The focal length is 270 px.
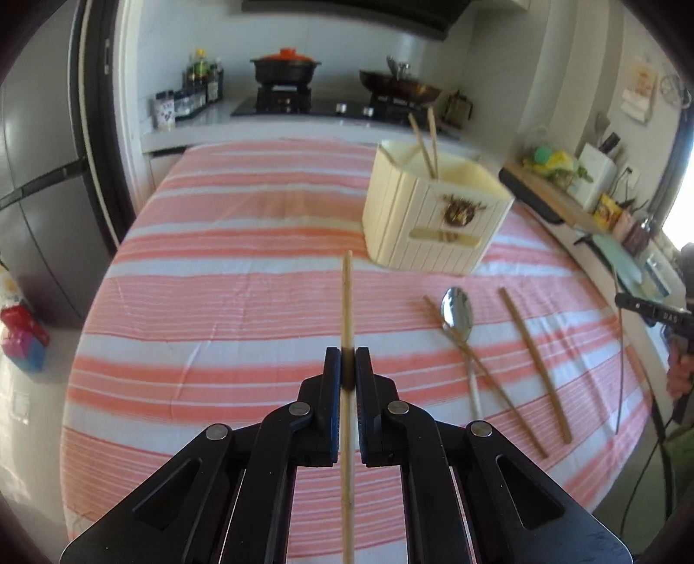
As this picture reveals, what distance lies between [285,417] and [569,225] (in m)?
0.69

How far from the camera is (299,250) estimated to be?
12.58 inches

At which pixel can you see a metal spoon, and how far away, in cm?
(457, 310), 27.4 cm

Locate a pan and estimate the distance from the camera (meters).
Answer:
(399, 84), 0.684 meters

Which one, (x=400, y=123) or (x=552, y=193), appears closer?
(x=552, y=193)

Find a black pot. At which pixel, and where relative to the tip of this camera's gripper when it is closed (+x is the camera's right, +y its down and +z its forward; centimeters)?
[284,65], offset (-19.0, -73.1, 48.4)

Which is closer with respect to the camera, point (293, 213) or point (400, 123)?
point (293, 213)

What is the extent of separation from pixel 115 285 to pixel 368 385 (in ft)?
1.06

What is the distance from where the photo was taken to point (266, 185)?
0.42 m

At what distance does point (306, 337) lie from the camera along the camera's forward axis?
0.24 m

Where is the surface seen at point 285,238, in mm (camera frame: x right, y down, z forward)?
(-76, -61, 332)

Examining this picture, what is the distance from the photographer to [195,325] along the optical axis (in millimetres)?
228

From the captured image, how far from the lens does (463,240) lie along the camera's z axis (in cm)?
29.6

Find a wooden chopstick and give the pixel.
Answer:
(346,300)

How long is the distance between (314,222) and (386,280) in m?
0.13

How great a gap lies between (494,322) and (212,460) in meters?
0.33

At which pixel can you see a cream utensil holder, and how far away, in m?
[434,217], 0.273 m

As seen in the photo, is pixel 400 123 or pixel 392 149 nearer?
pixel 392 149

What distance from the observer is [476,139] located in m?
0.93

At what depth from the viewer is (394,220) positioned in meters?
0.28

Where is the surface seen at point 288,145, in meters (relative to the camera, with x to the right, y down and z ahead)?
(-0.137, -0.342, 0.577)

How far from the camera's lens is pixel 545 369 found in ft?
0.82
